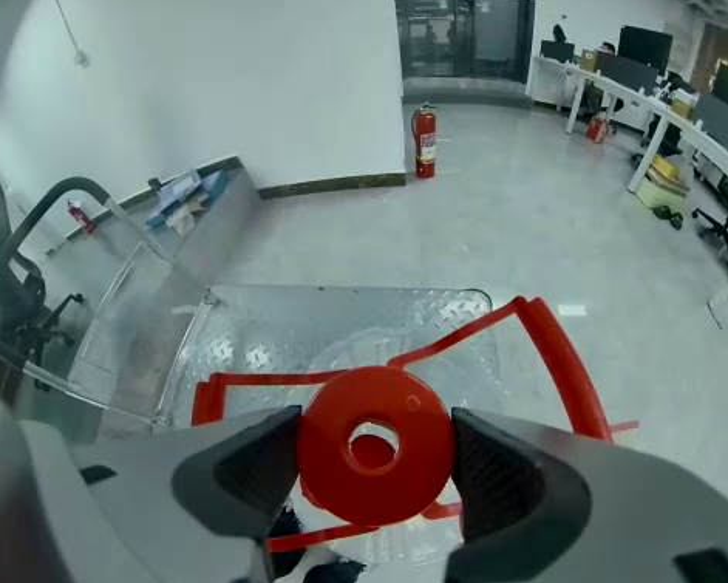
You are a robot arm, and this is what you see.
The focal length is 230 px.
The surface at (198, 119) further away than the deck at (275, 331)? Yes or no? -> yes
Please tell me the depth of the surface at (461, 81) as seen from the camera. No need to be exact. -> 2344 millimeters
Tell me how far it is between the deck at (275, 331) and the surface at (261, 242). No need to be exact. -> 804 millimeters
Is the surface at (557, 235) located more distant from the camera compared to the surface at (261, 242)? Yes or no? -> no
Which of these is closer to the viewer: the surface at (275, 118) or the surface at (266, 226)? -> the surface at (275, 118)
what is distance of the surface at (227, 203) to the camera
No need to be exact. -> 1262 millimeters
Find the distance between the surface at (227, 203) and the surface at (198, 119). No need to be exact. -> 581 millimeters
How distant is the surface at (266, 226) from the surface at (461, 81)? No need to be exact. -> 3201 millimeters
